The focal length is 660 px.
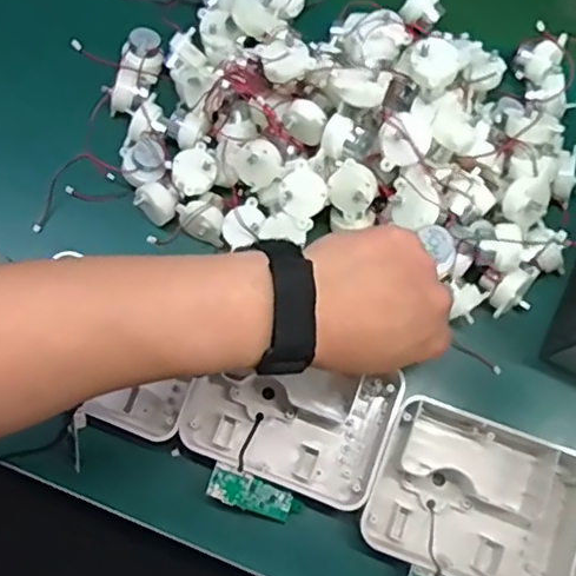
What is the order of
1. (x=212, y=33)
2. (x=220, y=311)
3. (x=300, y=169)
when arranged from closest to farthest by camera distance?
(x=220, y=311)
(x=300, y=169)
(x=212, y=33)

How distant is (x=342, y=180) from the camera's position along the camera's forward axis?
1.463 feet

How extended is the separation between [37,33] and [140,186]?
20.00 inches

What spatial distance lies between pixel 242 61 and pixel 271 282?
22.7 centimetres

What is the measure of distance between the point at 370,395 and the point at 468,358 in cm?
7.9

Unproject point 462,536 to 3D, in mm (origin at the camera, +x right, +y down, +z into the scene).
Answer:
(114, 164, 436)

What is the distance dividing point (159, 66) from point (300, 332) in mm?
299

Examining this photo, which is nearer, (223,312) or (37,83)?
(223,312)

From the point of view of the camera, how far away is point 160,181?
19.14 inches

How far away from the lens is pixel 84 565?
1.852ft

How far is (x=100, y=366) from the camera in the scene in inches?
11.56

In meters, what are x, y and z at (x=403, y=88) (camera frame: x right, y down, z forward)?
(0.081, -0.140, 0.469)

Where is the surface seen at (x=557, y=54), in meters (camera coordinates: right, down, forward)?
(0.196, -0.170, 0.495)

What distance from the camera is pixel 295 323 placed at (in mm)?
319

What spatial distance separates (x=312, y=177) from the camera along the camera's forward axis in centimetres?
44.4

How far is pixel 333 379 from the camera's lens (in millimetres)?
463

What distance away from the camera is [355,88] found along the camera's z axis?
16.75 inches

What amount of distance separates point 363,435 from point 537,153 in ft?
0.740

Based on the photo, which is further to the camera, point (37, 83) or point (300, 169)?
point (37, 83)

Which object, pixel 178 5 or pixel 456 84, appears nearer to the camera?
pixel 456 84

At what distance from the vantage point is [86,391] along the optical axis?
0.302 m

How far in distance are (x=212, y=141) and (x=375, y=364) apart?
231 mm

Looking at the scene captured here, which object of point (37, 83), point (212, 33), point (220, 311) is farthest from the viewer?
point (37, 83)
